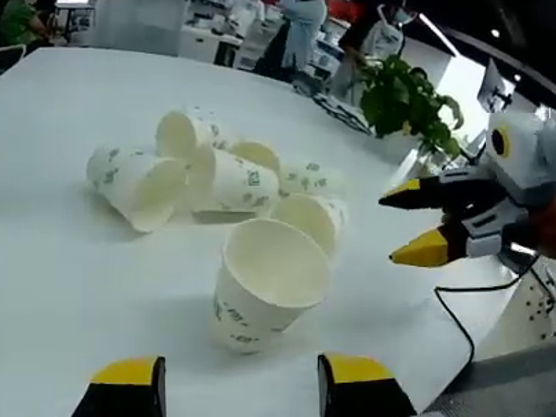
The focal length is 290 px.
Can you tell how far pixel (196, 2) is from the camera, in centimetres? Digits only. 367.6
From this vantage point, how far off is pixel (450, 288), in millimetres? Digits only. 403
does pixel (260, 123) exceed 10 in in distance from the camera yes
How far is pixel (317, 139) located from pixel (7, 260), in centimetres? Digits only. 66.1
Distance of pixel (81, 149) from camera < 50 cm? yes
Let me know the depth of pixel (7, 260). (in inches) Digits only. 6.3
